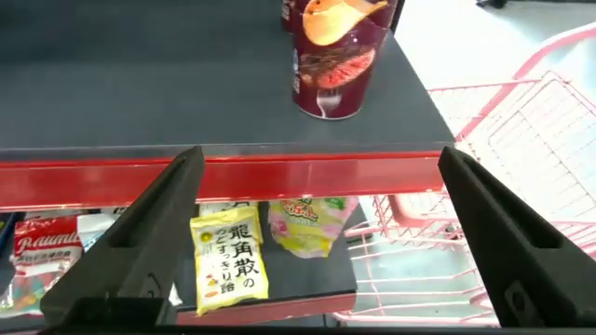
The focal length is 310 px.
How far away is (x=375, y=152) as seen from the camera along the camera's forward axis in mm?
256

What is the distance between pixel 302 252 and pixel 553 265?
0.486 metres

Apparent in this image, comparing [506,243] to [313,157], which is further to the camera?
[313,157]

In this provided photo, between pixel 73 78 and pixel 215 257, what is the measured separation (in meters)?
0.335

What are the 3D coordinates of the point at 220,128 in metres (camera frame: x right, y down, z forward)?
(-0.064, -0.032, 0.255)

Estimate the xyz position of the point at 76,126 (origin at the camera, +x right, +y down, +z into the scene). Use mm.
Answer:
(-178, -34, 246)

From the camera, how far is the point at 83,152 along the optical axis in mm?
224

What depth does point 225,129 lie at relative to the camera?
0.839 feet

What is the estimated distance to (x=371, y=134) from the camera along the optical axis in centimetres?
26.2

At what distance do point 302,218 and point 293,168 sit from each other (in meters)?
0.231

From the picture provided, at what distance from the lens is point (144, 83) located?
282 millimetres

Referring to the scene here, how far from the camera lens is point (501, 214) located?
90mm

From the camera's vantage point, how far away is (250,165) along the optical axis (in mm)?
248

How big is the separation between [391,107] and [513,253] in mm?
217

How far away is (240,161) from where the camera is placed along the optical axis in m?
0.247

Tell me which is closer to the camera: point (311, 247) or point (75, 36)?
point (75, 36)

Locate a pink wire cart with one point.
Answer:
(531, 121)
